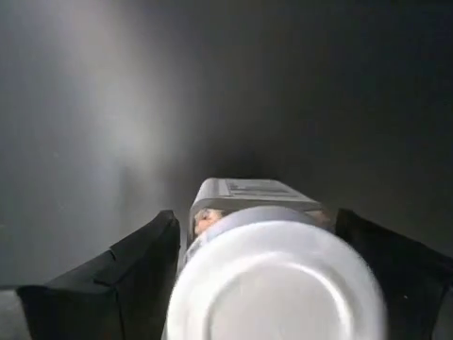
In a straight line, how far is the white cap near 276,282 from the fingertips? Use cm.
approximately 4.9 centimeters
